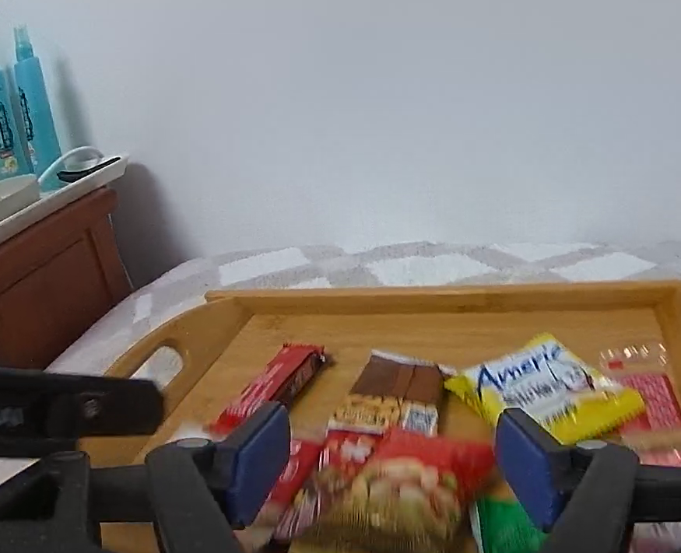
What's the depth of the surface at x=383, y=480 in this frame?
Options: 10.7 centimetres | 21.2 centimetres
21.2 centimetres
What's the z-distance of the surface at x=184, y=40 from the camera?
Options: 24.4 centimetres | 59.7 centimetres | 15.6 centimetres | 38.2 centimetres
59.7 centimetres
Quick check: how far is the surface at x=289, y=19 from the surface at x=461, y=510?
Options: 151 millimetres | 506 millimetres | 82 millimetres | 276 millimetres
506 millimetres
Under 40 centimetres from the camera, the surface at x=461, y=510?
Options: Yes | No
Yes
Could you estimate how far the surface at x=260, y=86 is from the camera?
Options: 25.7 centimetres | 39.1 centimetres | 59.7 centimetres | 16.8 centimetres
59.7 centimetres
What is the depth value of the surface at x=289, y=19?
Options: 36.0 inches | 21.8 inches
21.8 inches
